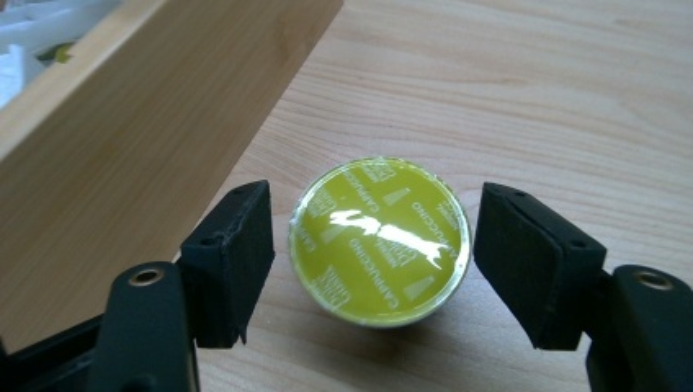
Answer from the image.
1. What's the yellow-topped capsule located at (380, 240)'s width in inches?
2.1
